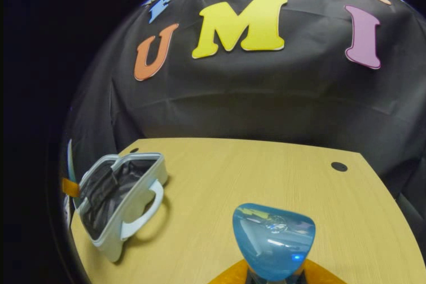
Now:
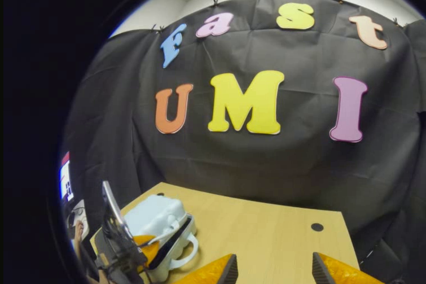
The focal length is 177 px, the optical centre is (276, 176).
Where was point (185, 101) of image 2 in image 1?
[168, 40]
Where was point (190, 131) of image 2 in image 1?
[171, 68]
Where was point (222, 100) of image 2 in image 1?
[211, 24]
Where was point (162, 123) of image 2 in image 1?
[140, 70]
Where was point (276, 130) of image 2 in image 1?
[279, 45]
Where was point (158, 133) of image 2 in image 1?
[135, 82]
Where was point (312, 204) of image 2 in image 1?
[325, 141]
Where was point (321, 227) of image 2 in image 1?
[345, 167]
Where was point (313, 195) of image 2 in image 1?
[327, 130]
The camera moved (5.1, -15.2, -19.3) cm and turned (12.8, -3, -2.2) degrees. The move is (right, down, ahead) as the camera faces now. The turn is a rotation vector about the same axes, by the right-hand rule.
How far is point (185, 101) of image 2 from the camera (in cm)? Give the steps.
In image 1: (168, 40)
Lens distortion: too large to triangulate
Estimated depth ≈ 80.2 cm
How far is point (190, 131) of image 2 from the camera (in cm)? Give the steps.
In image 1: (171, 68)
Lens distortion: too large to triangulate
Estimated depth ≈ 85.0 cm
